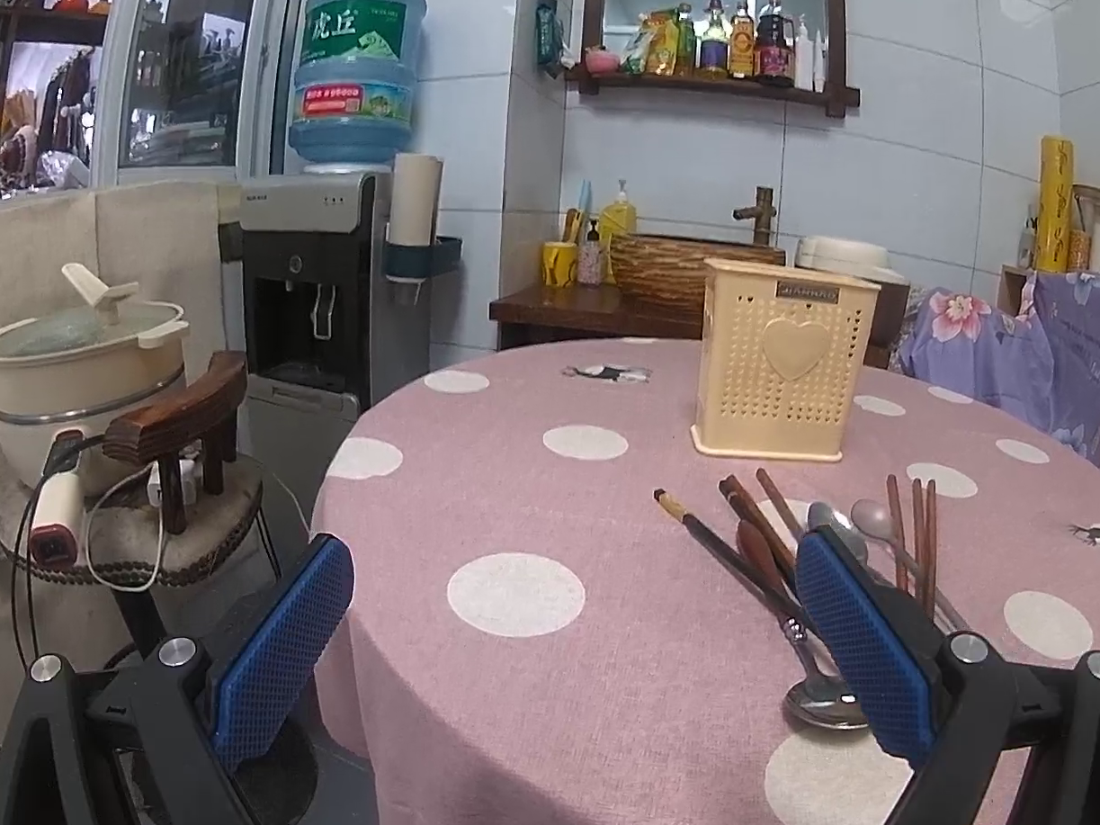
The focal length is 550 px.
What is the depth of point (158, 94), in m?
0.763
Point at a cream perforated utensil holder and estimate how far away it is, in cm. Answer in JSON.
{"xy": [784, 336], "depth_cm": 40.8}
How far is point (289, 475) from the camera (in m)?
1.073
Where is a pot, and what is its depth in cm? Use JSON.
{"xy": [120, 347], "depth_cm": 41.5}
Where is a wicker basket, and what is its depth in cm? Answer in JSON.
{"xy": [664, 270], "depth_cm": 103.8}
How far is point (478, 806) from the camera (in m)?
0.173
